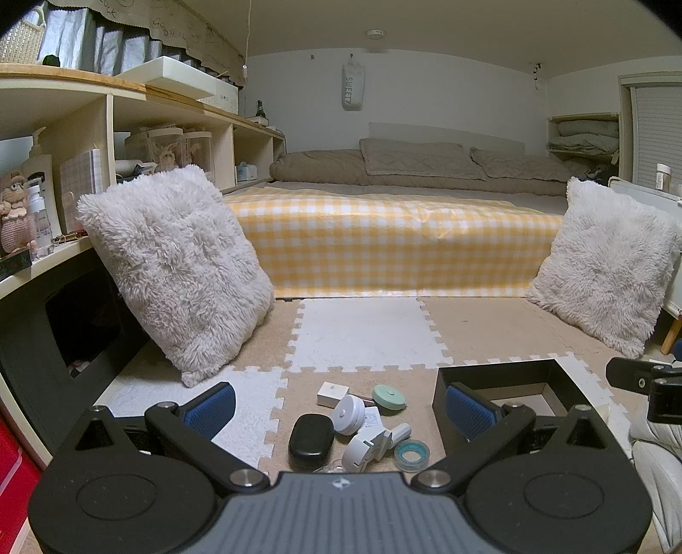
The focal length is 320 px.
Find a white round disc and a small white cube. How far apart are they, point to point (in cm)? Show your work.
White round disc: at (350, 414), depth ≈ 38.1 cm
Small white cube: at (333, 393), depth ≈ 44.8 cm
Gap across the image ≈ 2.5 cm
Depth gap = 44.8 − 38.1 = 6.7 cm
Distance = √(gap across the image² + depth gap²) = √(2.5² + 6.7²) = 7.2 cm
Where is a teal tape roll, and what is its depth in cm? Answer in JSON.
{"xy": [411, 455], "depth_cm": 35.9}
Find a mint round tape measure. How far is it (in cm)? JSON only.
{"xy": [388, 397], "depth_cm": 42.9}
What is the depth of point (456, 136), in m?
1.866
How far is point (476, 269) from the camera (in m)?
0.751
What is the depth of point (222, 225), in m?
0.571
